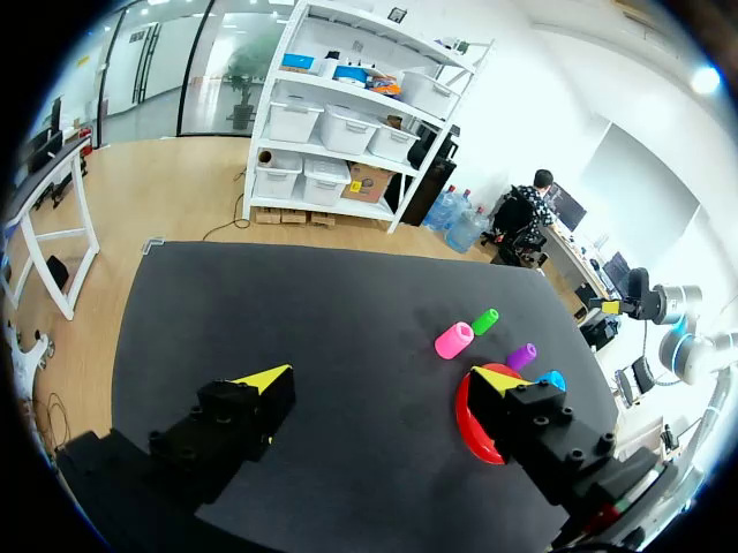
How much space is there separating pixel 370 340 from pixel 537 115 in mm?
2754

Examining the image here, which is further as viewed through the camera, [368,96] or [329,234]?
[329,234]

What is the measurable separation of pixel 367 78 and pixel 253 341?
1440 millimetres

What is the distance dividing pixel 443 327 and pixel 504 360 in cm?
15.1

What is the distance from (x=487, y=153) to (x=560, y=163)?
123.4 centimetres

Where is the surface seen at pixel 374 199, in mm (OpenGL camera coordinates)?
(-47, 610, -1745)

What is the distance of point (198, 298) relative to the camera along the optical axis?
0.247m

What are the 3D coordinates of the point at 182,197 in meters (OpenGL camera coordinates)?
(-1.420, 0.604, -1.237)

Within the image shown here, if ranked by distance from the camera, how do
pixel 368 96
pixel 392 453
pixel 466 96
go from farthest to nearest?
pixel 466 96
pixel 368 96
pixel 392 453

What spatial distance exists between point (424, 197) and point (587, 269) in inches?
66.66

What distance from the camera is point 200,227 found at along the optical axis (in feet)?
3.811

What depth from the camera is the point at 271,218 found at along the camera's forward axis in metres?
1.410

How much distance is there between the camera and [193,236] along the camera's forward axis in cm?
110.4

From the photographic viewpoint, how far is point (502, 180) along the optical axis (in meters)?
2.231

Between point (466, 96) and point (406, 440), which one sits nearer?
point (406, 440)

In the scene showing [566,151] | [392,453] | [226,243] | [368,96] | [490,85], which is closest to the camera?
[392,453]

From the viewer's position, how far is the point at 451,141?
1.632 m

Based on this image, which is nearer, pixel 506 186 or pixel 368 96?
pixel 368 96

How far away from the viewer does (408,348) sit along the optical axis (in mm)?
342

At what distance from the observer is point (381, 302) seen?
379mm

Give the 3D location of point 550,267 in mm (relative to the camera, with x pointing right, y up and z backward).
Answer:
(1110, 89, -1305)

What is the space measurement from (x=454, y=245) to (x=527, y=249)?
2.690 feet

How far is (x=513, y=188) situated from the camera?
6.680ft
